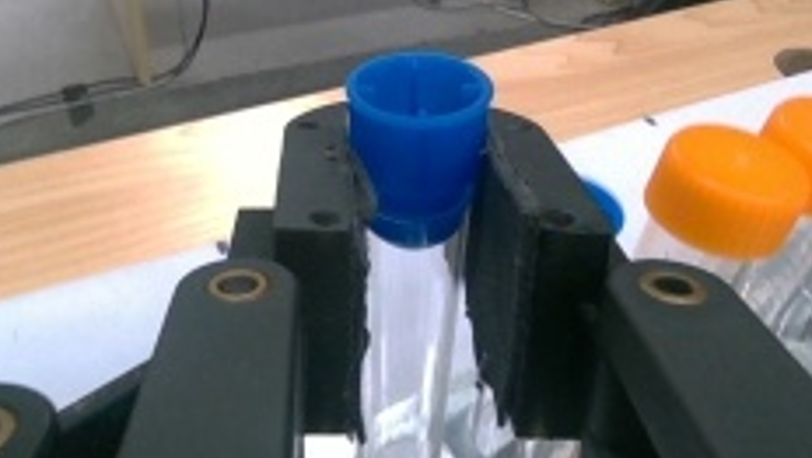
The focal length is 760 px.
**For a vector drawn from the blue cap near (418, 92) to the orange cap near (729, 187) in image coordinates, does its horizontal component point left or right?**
right

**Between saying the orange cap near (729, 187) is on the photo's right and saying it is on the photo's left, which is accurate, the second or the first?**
the first

